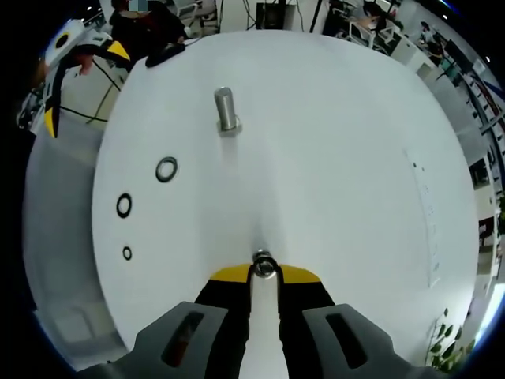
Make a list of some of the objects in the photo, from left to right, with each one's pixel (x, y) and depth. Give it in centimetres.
black rubber ring: [127, 253], 16.2 cm
silver metal bolt: [229, 122], 18.4 cm

